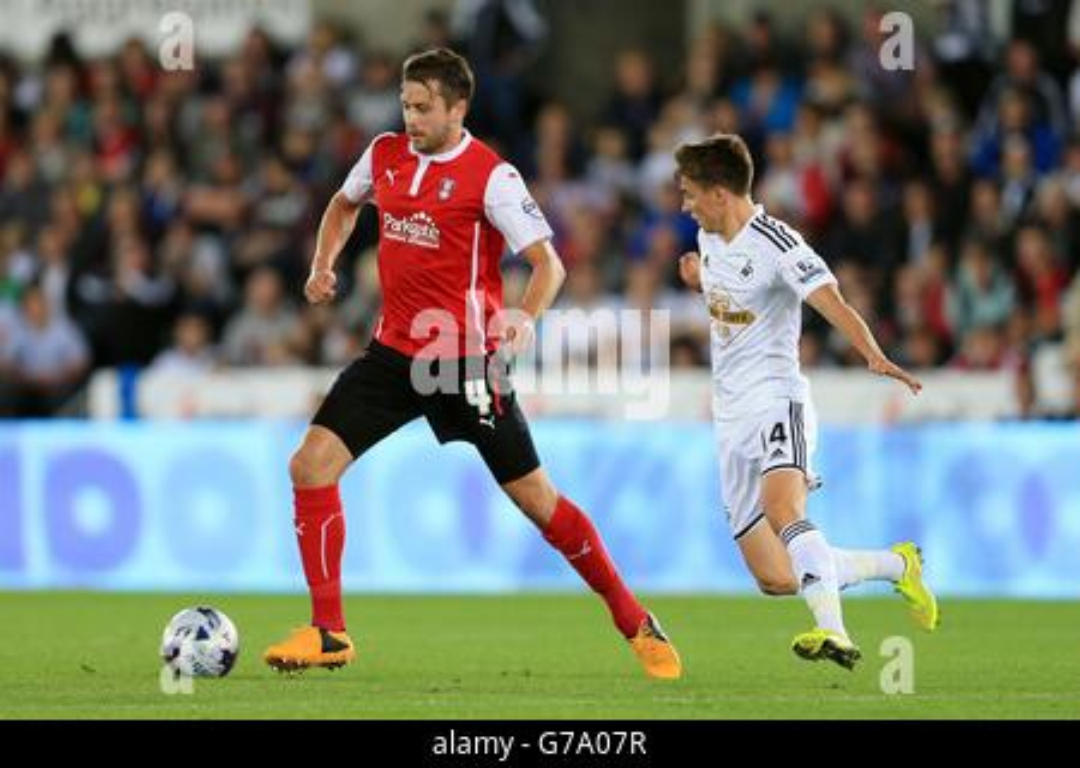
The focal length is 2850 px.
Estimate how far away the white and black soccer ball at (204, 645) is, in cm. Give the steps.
Opposite edges: (160, 641), (240, 641)
Physical size ≈ 29.3 cm
Size in pixels = 240 - 160 = 80 px
Distance from the camera = focal length · physical size / size in pixels = 2850 · 29.3 / 80 = 1043.8 cm
